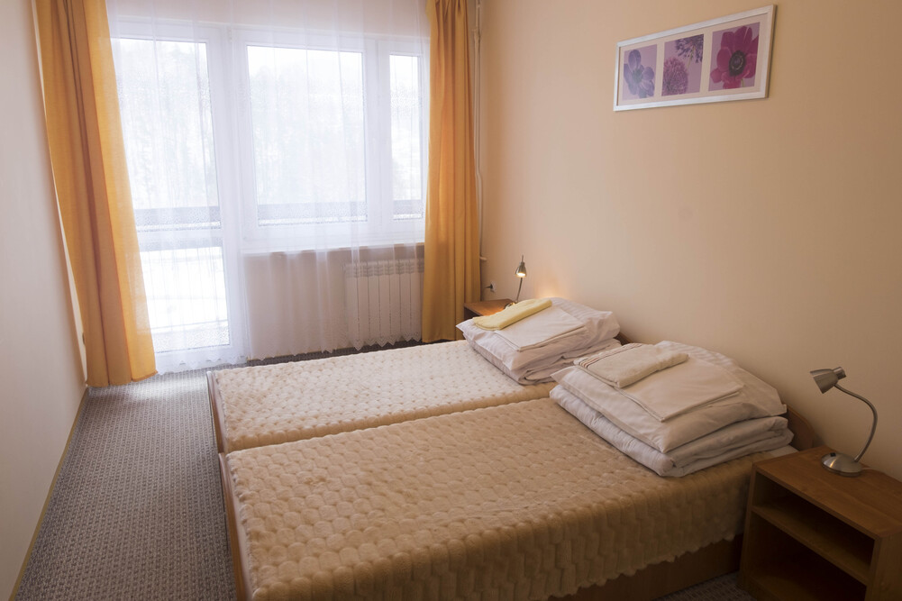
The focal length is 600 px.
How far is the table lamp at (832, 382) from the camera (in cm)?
201.0
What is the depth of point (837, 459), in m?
1.950
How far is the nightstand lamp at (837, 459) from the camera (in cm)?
201.0
